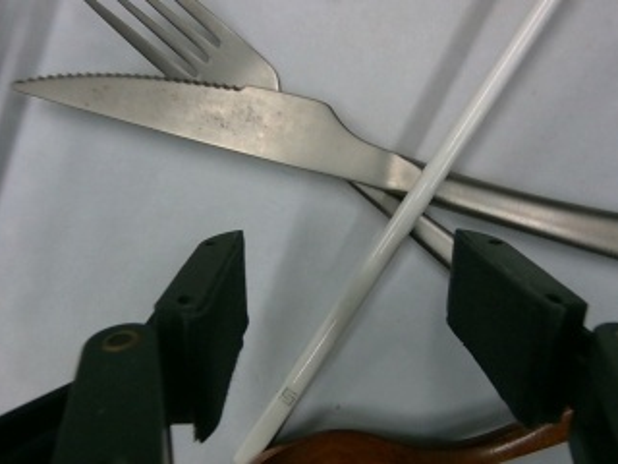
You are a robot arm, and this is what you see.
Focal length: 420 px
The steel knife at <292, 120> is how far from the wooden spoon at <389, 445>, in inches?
4.2 in

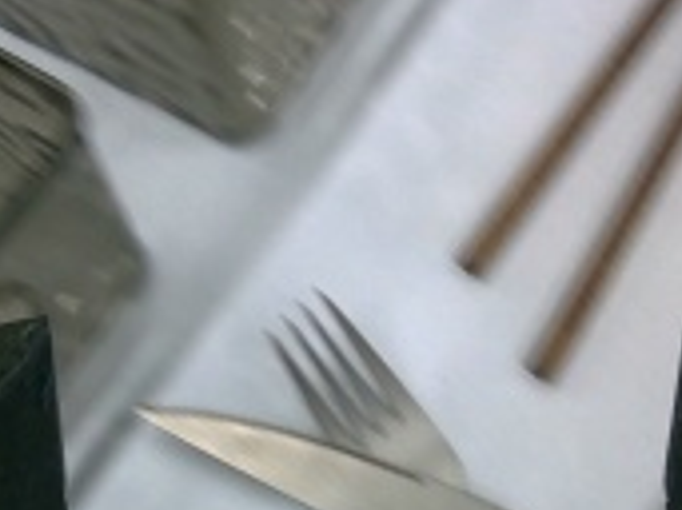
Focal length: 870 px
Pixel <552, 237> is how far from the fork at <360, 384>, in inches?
2.6 in

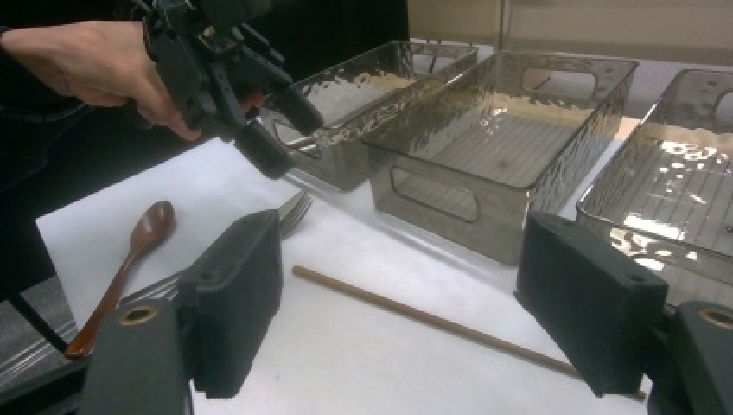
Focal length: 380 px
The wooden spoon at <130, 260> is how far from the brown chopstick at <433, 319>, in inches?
11.6 in

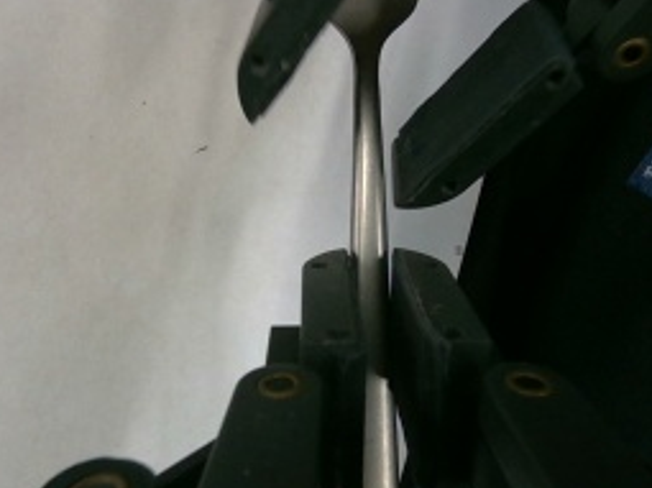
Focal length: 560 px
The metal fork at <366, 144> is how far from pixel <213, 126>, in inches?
3.7 in

